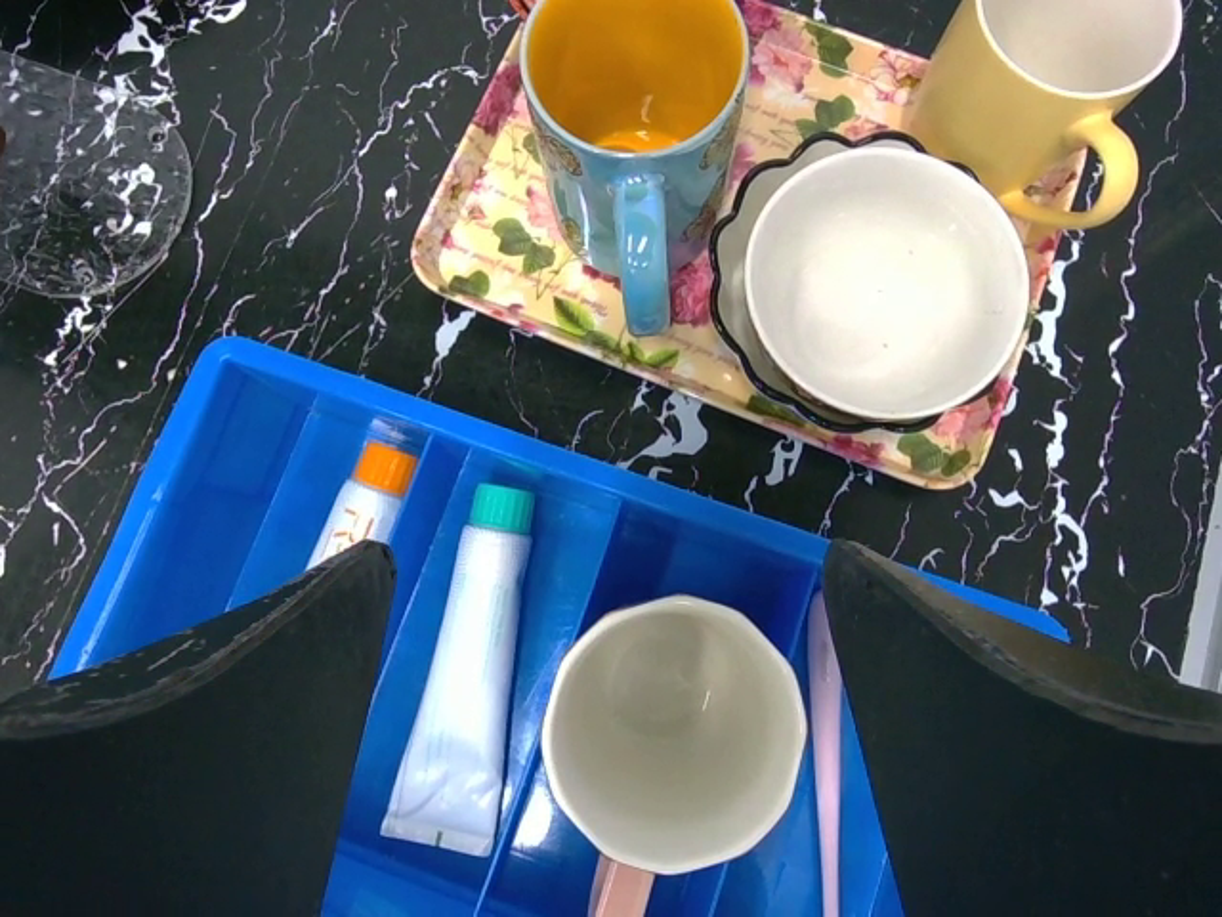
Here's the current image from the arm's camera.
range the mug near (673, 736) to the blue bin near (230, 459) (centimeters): 22.3
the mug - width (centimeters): 8.0
